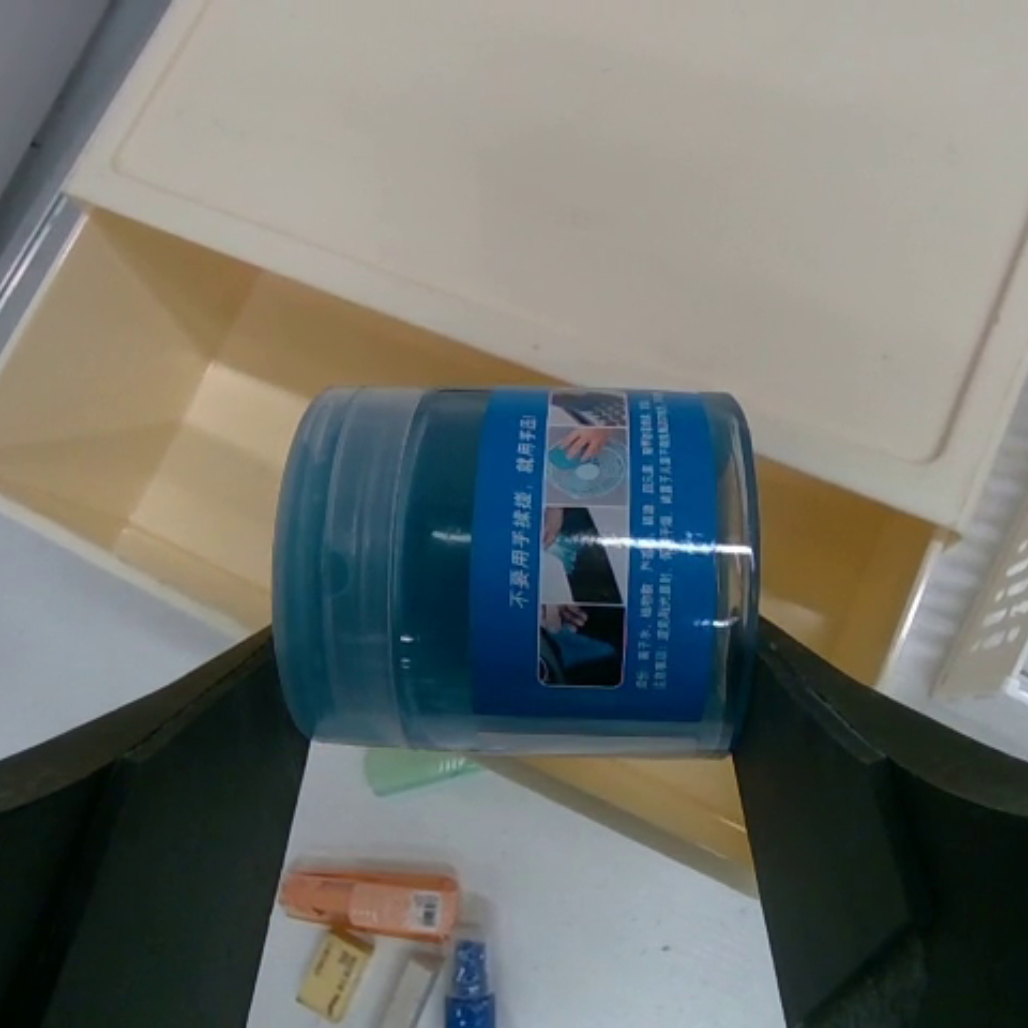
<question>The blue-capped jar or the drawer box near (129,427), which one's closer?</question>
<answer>the blue-capped jar</answer>
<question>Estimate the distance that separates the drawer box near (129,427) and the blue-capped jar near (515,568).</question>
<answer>~7.5 in</answer>
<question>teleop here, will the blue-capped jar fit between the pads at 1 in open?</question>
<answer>no</answer>
